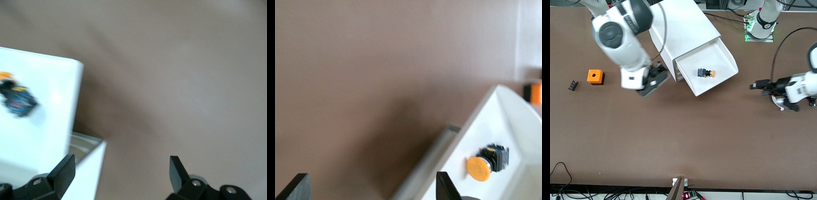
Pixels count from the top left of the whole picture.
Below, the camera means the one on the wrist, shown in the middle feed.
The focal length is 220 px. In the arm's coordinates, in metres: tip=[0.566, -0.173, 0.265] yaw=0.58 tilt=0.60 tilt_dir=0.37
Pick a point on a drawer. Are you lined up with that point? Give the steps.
Drawer: at (507, 121)
Where the gripper would land if it went straight down: (298, 106)
Error right in the image ≈ 0.410 m
Error up in the image ≈ -0.066 m
Image right, in the arm's axes = (cos(yaw), sin(yaw)) = (cos(0.58), sin(0.58)) = (0.836, 0.548)
Image up, in the arm's axes = (-sin(yaw), cos(yaw)) = (-0.548, 0.836)
Move = error right × image right + error up × image up = 0.410 × (0.836, 0.548) + (-0.066) × (-0.548, 0.836) = (0.379, 0.170) m
New position = tip + move = (0.566, -0.173) + (0.379, 0.170) = (0.945, -0.003) m
Length of the move = √(0.379² + 0.170²) = 0.415 m
Lined up (within 0.02 m)? 0.415 ≥ 0.02, so no
